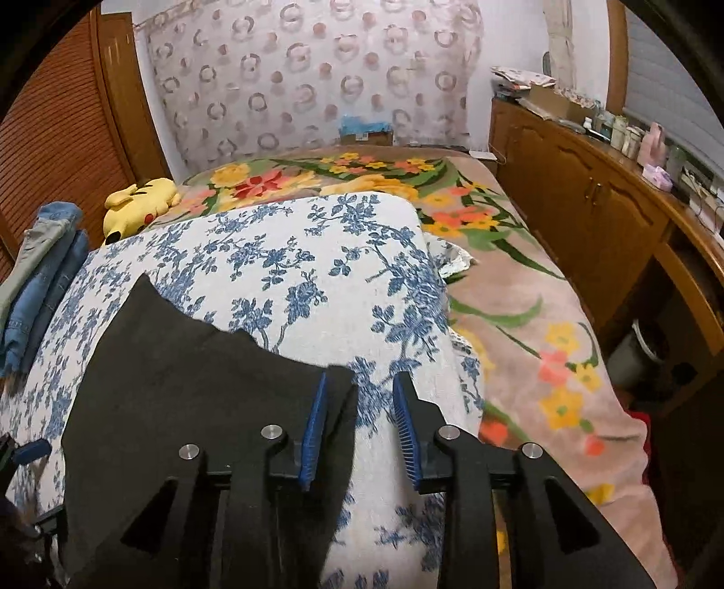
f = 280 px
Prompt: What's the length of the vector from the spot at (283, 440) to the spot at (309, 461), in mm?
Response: 10

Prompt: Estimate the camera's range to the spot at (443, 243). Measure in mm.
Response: 625

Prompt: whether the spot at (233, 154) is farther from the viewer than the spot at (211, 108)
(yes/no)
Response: Yes.

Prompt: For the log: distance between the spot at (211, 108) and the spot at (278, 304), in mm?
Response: 2043

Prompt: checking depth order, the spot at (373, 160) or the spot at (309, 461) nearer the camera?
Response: spot at (309, 461)

